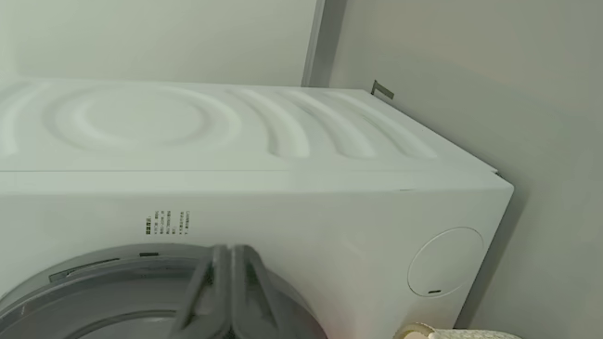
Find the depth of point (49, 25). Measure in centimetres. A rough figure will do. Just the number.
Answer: 84
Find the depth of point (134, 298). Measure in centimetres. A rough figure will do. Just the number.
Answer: 43
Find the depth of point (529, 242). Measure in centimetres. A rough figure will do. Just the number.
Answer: 60
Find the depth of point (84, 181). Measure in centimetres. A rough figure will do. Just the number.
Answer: 41
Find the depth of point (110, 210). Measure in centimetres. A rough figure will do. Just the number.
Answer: 42
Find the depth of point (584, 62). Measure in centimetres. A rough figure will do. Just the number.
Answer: 53
